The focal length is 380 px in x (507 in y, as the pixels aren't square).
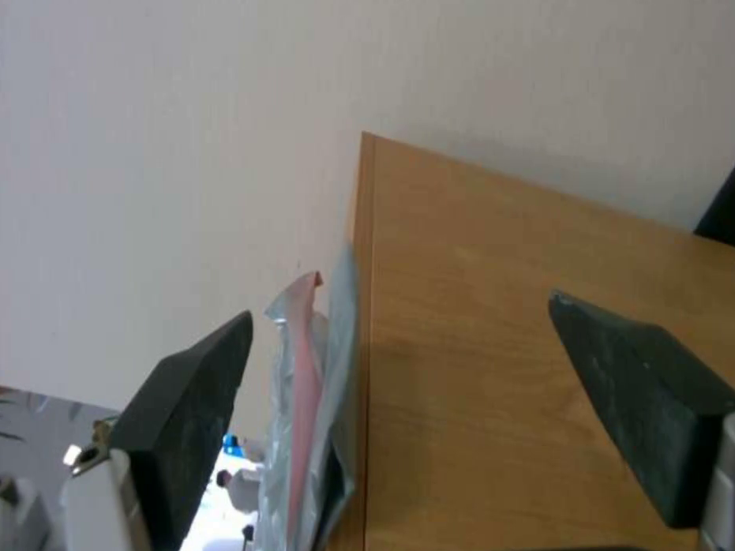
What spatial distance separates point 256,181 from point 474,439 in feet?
1.132

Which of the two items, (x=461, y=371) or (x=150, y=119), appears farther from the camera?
(x=150, y=119)

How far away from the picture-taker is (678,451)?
0.076 metres

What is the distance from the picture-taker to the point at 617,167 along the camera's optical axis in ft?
1.437

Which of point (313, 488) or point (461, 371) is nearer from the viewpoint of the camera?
point (313, 488)

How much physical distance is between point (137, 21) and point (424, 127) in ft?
0.967

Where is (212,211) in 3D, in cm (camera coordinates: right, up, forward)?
(-18.3, 5.7, 45.7)

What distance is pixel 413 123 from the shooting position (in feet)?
1.361

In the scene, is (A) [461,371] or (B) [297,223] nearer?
(A) [461,371]

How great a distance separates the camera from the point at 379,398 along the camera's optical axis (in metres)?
0.181

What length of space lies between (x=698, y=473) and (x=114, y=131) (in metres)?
0.502

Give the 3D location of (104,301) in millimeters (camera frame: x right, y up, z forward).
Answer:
(-349, -26, 511)

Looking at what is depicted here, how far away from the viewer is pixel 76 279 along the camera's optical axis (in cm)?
49.6

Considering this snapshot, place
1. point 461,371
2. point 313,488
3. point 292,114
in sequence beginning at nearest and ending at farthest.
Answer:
point 313,488 < point 461,371 < point 292,114

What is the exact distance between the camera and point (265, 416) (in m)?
0.603

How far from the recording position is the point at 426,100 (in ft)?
1.334

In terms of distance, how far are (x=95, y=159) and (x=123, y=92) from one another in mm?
74

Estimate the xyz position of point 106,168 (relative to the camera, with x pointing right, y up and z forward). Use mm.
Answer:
(-294, 90, 433)

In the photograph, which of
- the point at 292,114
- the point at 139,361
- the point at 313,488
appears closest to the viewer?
the point at 313,488

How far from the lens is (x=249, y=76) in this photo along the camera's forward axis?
1.294 feet

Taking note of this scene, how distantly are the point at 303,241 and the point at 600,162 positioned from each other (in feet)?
1.159

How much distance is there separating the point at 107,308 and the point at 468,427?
519 mm

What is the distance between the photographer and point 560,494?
169 millimetres
